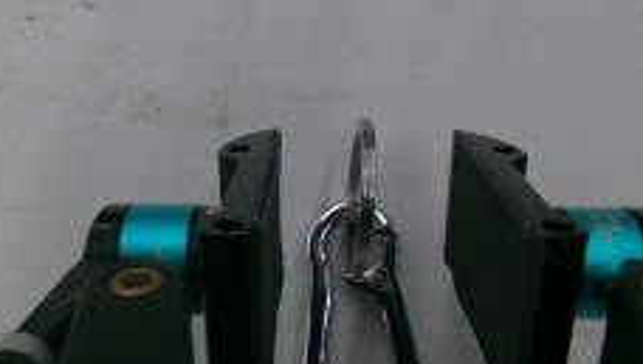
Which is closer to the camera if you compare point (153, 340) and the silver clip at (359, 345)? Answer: Point (153, 340).
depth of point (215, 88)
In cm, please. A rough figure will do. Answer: About 14 cm.
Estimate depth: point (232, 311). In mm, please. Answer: About 77 mm.
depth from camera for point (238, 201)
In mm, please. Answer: About 81 mm.
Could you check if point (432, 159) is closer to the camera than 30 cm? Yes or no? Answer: Yes.
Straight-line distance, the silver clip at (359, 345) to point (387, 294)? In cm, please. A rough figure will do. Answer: About 1 cm.
